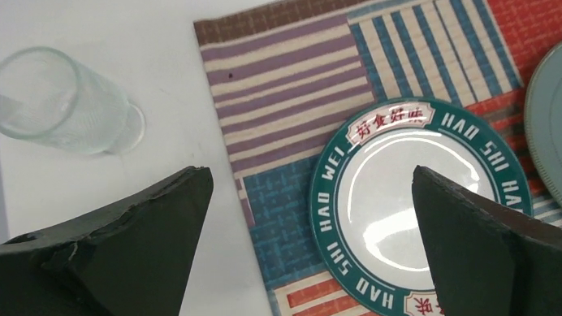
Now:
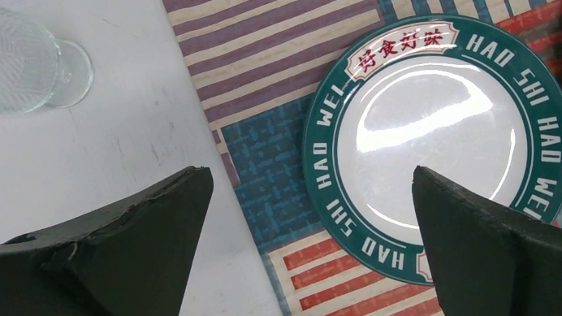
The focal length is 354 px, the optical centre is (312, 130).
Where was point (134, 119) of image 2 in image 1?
[172, 167]
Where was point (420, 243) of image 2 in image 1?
[407, 286]
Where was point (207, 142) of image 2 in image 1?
[230, 189]
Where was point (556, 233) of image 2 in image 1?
on the gripper
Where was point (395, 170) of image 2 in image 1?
[385, 219]
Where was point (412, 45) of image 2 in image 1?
[399, 119]
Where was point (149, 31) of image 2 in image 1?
[193, 99]
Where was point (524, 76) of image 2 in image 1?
[488, 147]
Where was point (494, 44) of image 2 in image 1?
[462, 121]
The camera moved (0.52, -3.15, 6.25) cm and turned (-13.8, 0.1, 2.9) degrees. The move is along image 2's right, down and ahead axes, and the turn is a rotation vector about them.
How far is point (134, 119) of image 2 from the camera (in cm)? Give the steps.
Same point in image 1: (172, 167)
Lens distortion: small
With the camera's turn undone = (172, 167) rotated by (13.8, -0.1, -2.9) degrees = (171, 88)
Parallax in x = 171 - 134 = 37 px
Pixels from centre = 171 - 312 = -141 px
Depth = (focal length * move right - pixels from centre * move ahead) / parallax = (354 * 0.52 - (-141) * 6.25) / 37 = (184.08 - (-881.25)) / 37 = 1065.33 / 37 = 28.8 cm
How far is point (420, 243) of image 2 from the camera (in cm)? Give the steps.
Same point in image 1: (407, 286)
Lens distortion: small
With the camera's turn undone = (407, 286) rotated by (13.8, -0.1, -2.9) degrees = (405, 188)
Parallax in y = 188 - 243 = -55 px
Pixels from centre = 188 - 130 = 58 px
Depth = (focal length * move down - pixels from centre * move ahead) / parallax = (354 * (-3.15) - 58 * 6.25) / (-55) = (-1115.1 - 362.5) / (-55) = -1477.6 / (-55) = 26.9 cm
